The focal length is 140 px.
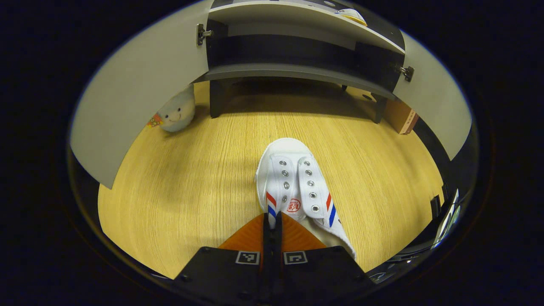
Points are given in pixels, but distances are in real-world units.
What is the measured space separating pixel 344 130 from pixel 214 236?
0.350 meters

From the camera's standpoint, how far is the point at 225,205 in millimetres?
175

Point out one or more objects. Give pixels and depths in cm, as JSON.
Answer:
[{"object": "shoe cabinet", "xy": [293, 72], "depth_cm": 18.3}, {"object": "white canvas shoe", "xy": [293, 178], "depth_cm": 16.3}, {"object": "white plush toy", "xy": [178, 112], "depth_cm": 22.0}]

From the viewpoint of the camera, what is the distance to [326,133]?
27.7 centimetres

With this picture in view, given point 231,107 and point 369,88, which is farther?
point 231,107

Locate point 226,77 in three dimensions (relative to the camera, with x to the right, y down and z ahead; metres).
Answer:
(-0.074, -0.144, 0.180)

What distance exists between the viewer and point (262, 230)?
0.103m

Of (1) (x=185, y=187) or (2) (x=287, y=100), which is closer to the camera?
(1) (x=185, y=187)

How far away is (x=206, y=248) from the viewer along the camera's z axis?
60 millimetres

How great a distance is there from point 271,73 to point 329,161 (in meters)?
0.199

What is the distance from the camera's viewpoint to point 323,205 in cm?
13.9

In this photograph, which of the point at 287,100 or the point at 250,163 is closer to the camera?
the point at 250,163

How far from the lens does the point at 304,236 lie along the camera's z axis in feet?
0.302

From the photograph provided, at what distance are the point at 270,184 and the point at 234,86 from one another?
0.398 m

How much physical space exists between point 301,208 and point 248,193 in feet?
0.269

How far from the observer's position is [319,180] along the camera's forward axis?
0.160 meters

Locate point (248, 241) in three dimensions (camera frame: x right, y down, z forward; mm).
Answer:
(-18, 77, 85)

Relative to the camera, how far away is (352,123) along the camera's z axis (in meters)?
0.311
